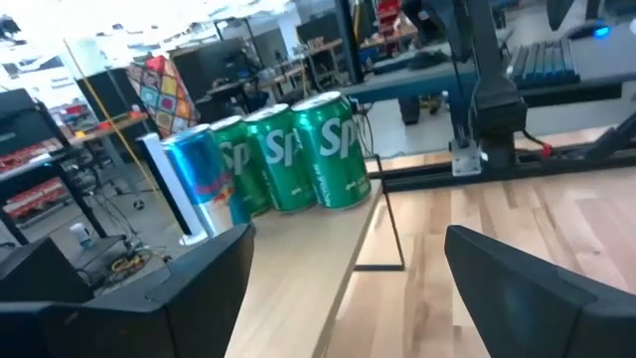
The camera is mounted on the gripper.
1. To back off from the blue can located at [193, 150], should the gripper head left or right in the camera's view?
right
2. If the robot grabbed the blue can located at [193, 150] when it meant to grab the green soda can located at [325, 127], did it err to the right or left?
left
